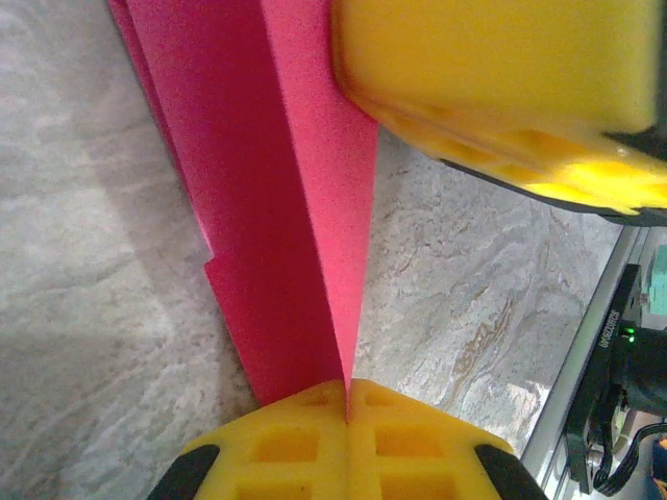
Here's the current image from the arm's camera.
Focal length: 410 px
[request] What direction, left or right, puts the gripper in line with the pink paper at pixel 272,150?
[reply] Easy: left.
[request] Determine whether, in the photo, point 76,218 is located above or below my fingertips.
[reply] In the photo, point 76,218 is above the fingertips.
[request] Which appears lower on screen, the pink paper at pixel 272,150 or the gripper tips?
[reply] In the picture, the gripper tips appear lower than the pink paper at pixel 272,150.
